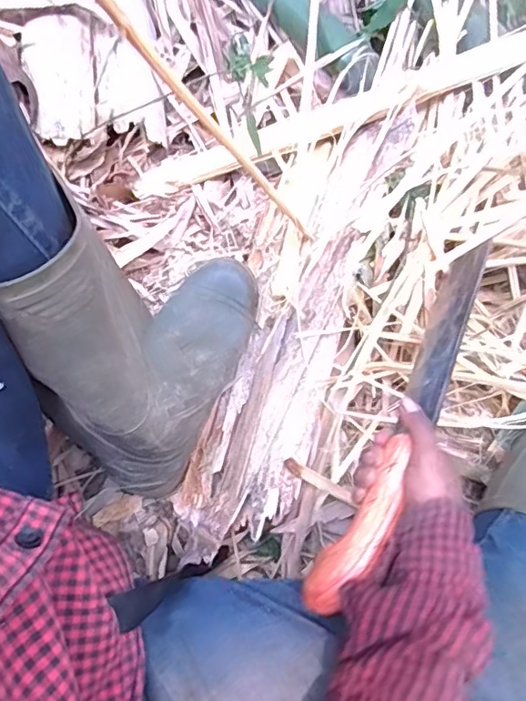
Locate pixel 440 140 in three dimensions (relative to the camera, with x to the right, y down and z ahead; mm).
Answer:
(196, -231, 586)

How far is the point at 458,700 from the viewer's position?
0.310 meters

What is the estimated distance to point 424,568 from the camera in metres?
0.346

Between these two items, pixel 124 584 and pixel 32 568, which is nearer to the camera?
pixel 32 568

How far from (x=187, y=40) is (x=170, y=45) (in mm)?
24

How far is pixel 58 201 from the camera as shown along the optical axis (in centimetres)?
29.3

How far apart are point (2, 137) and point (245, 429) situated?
0.352 meters

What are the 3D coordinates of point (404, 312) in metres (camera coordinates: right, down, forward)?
(0.151, -0.040, 0.568)

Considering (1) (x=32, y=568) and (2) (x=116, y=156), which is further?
(2) (x=116, y=156)

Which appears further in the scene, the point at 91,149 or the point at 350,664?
the point at 91,149

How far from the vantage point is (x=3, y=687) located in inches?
8.99

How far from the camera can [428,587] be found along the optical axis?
0.337 meters

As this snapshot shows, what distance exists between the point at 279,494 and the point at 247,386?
0.122 meters

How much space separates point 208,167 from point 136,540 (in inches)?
17.79

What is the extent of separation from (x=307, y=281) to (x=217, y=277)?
3.96 inches

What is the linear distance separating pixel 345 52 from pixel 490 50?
183 mm

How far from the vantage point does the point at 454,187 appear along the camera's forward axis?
1.824 feet

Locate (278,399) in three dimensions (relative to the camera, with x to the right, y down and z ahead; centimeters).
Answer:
(1.6, 4.9, 53.4)

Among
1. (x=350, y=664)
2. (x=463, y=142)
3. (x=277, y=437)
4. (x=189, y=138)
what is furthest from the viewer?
(x=189, y=138)

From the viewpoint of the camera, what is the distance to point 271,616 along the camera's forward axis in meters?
0.407

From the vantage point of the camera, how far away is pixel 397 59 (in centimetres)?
68.6

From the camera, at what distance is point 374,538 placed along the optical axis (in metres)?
0.380

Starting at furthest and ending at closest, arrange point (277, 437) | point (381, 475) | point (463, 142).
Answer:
point (463, 142)
point (277, 437)
point (381, 475)
